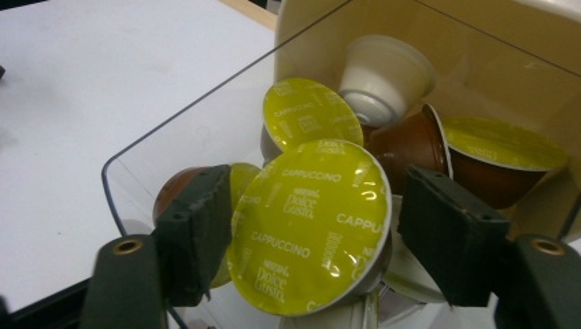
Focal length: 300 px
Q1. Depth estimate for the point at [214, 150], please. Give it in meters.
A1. Its depth is about 0.30 m.

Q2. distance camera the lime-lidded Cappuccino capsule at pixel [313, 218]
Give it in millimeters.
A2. Close to 84 mm.

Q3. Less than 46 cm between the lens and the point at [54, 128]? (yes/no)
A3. yes

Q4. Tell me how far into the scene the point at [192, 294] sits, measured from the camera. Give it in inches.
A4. That's 3 in.

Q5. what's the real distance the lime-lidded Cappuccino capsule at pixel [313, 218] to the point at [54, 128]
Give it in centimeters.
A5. I get 31 cm.

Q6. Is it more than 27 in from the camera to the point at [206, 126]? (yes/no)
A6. no

